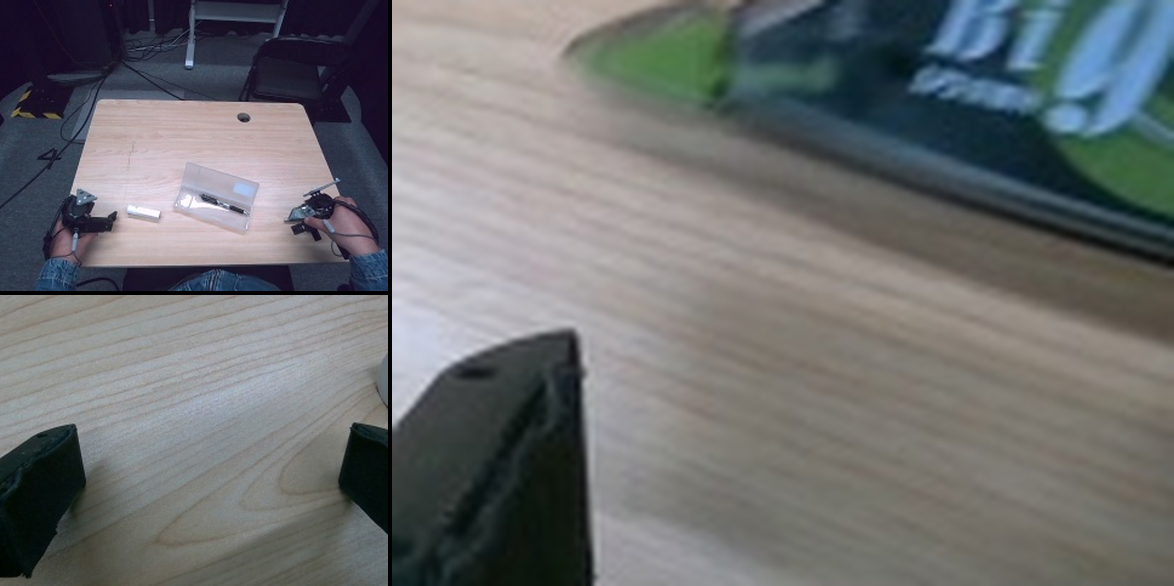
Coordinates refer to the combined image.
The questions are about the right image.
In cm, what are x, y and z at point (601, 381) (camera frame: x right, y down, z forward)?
(-1.7, 0.9, 12.0)

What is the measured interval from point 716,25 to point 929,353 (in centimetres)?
3.5

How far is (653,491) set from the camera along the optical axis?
12.0 cm

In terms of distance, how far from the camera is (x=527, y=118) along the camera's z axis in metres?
0.119

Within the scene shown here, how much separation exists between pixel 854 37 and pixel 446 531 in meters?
0.052

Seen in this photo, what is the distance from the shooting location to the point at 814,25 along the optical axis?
10.3 cm

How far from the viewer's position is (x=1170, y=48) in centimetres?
9.8

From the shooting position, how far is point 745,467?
0.389 feet

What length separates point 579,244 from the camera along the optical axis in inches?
4.70

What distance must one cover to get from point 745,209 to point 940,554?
0.037m

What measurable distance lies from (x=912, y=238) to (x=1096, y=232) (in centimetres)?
1.8

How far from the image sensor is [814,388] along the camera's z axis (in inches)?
4.60

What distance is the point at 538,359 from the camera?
0.091 m

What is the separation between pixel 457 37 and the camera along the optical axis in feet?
0.392

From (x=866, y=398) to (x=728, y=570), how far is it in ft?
0.071

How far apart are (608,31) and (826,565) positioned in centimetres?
5.4

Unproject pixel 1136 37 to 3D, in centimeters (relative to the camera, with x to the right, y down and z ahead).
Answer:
(2.8, -2.0, 9.8)

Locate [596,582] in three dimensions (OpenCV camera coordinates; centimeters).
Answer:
(-1.8, 2.8, 12.2)
